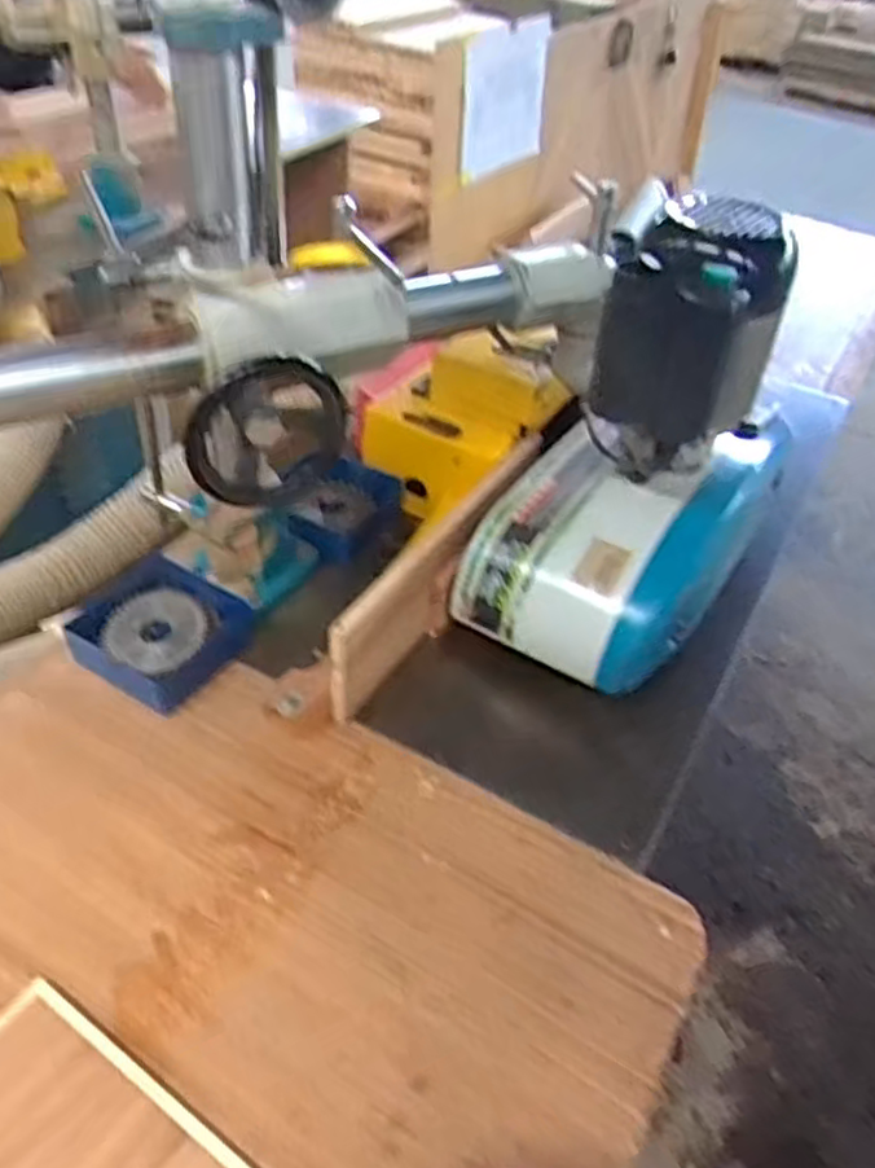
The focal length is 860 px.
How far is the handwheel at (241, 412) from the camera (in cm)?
82.3
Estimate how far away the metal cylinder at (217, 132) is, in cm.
78.3
